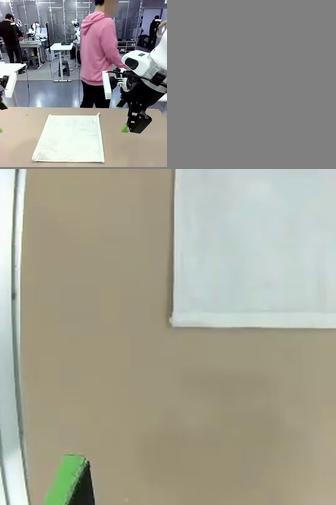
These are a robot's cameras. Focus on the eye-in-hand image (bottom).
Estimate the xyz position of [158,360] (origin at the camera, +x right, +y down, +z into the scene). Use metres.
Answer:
(-0.009, 0.022, 0.441)

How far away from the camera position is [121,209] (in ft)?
1.365

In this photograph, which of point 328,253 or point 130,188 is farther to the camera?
point 328,253

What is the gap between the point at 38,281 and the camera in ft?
1.327

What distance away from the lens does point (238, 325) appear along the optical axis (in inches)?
17.94

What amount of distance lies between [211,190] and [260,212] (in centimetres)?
5.7

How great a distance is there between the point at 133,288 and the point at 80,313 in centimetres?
5.5

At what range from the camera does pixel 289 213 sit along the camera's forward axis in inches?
18.05

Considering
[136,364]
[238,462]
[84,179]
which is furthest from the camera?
[238,462]

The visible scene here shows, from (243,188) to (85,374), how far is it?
0.240 m

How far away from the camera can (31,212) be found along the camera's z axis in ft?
1.297

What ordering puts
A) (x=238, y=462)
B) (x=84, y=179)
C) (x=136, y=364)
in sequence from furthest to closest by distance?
(x=238, y=462) → (x=136, y=364) → (x=84, y=179)

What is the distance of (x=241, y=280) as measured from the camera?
1.484ft

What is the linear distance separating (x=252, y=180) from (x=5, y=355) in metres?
0.346

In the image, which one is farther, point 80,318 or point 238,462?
point 238,462

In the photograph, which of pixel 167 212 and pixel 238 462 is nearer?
pixel 167 212

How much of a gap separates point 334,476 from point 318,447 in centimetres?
4.9

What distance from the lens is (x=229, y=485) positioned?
47.5 cm

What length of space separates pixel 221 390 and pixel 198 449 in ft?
0.217

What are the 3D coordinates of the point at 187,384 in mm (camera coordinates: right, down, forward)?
(19, 47, 450)

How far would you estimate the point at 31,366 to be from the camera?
0.411 m

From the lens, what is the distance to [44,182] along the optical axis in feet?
1.297

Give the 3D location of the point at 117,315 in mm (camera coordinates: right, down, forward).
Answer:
(-48, -20, 426)
